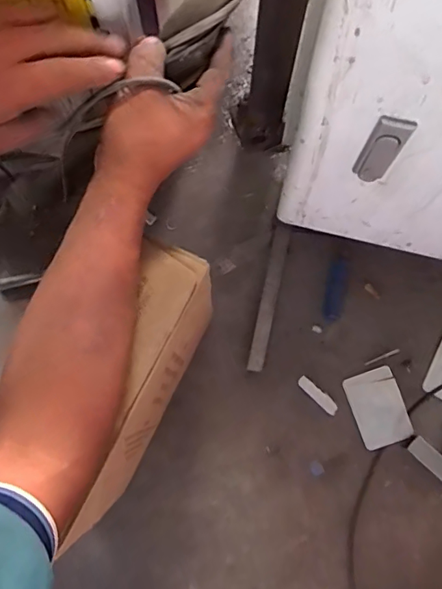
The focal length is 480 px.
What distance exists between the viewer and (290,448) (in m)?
0.64

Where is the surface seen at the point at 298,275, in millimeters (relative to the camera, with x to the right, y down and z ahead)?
(109, -27, 669)

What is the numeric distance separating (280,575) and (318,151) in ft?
1.76

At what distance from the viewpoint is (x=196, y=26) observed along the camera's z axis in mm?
376

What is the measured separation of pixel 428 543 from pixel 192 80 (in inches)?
26.17

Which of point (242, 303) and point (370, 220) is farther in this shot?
point (242, 303)

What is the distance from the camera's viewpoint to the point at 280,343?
26.36 inches

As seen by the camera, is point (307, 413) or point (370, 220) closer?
point (370, 220)

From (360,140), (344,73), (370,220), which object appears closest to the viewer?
(344,73)

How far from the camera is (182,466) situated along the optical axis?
661 mm

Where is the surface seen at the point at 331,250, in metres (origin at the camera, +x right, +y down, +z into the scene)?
(0.157, -0.062, 0.676)

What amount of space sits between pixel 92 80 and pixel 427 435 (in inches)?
22.45

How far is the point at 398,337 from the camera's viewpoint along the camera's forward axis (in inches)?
26.40

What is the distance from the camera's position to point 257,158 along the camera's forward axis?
2.427ft

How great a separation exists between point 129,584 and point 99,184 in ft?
1.77

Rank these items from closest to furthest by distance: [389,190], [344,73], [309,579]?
[344,73] < [389,190] < [309,579]

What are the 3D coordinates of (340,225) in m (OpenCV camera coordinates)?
(0.140, -0.080, 0.555)

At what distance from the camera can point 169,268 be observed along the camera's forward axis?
410mm

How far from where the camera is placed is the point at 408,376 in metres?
0.66

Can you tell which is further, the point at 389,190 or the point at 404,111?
the point at 389,190

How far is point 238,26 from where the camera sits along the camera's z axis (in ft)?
2.61

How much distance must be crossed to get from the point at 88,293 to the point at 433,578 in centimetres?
59.6

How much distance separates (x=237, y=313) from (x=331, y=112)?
339mm
